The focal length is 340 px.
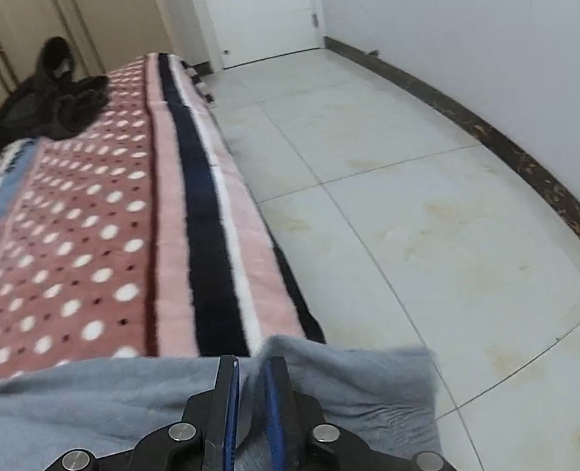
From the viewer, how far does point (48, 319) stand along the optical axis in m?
0.24

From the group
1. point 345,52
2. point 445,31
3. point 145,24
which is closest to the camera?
point 445,31

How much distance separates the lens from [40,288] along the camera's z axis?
0.27 m

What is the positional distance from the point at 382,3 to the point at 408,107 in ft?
2.10

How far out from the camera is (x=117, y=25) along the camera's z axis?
1313mm

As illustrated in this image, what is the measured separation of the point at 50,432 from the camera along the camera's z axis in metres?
0.15

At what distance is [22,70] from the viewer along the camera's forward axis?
1.21m

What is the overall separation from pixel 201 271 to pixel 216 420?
7.71 inches

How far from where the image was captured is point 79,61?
1.34 m

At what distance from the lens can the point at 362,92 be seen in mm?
1668

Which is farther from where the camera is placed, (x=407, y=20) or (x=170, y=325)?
(x=407, y=20)

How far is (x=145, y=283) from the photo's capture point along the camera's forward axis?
0.26 m

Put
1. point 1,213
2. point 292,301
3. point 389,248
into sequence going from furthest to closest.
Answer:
point 389,248, point 1,213, point 292,301

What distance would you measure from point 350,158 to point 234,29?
5.008 feet

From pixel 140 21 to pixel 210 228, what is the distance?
64.78 inches

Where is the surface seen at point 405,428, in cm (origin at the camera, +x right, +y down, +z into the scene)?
(6.4, 9.7, 15.0)

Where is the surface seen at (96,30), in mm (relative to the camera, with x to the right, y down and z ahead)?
(-902, -1072, 1280)

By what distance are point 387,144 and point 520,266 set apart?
27.41 inches

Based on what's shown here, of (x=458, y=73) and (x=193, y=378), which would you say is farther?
(x=458, y=73)

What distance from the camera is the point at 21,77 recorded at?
1.22m

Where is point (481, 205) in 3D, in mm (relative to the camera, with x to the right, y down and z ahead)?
(636, -116, 1004)

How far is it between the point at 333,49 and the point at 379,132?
4.140 feet

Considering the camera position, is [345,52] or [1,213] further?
[345,52]
